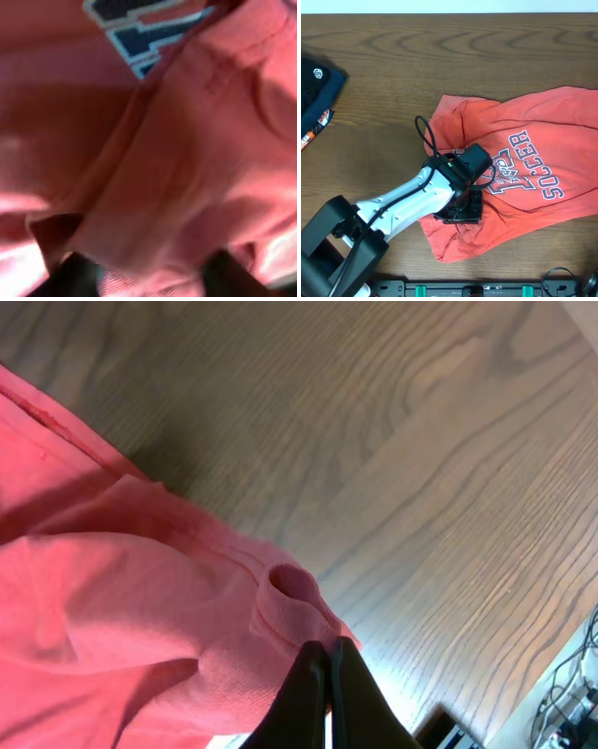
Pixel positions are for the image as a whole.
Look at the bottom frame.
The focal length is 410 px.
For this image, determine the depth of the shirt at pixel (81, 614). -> 25.8 centimeters.
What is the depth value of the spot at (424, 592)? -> 34.5 centimeters.
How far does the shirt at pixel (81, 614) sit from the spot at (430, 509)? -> 27.0 centimeters.
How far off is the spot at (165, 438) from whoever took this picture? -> 30.1 centimeters.
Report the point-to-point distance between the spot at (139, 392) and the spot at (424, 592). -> 27.5 centimeters.
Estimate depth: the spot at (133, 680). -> 28.9 centimeters.
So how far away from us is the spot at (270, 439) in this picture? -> 31.4 centimeters.
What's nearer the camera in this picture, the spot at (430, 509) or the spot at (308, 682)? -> The spot at (308, 682).
